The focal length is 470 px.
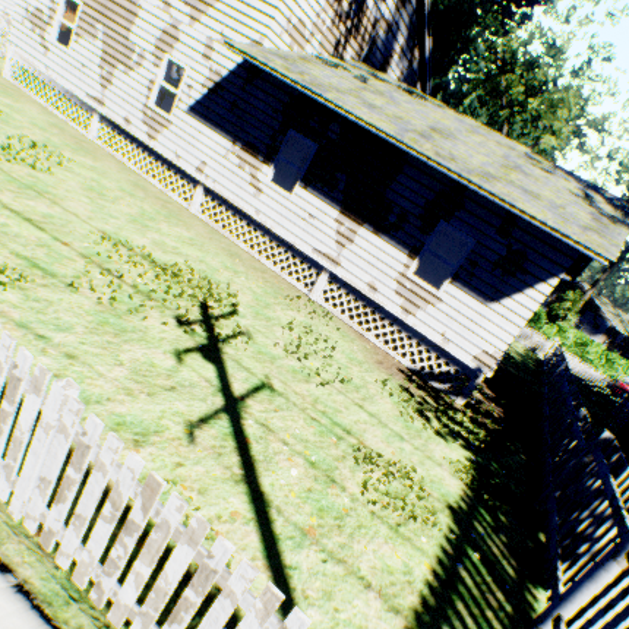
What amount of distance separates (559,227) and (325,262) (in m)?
5.85

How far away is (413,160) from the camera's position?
12263 mm

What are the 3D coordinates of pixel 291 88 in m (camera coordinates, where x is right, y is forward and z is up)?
(-0.60, 13.66, 6.01)

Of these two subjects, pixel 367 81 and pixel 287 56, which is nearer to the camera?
pixel 287 56

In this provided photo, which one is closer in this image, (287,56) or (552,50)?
(287,56)

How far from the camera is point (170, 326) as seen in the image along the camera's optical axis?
7643mm

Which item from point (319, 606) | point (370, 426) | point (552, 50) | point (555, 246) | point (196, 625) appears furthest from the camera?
point (552, 50)

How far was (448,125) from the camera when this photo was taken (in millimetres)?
14486

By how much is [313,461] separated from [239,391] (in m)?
1.57

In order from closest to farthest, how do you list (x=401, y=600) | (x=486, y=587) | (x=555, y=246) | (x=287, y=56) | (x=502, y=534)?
(x=401, y=600)
(x=486, y=587)
(x=502, y=534)
(x=555, y=246)
(x=287, y=56)

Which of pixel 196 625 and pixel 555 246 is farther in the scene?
pixel 555 246

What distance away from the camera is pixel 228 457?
5386 millimetres

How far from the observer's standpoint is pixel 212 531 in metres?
4.25

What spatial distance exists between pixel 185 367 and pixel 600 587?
590 centimetres

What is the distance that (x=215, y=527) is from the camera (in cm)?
432

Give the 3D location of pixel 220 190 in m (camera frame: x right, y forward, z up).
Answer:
(-2.81, 14.69, 3.59)

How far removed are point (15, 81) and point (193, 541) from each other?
841 inches

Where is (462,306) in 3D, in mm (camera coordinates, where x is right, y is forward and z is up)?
(3723, 11780, 138)

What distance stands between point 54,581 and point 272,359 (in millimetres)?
5693

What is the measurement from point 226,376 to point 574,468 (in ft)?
21.6

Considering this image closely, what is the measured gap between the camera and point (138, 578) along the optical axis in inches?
113

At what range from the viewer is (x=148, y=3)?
15.7 m

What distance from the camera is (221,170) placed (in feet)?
48.4
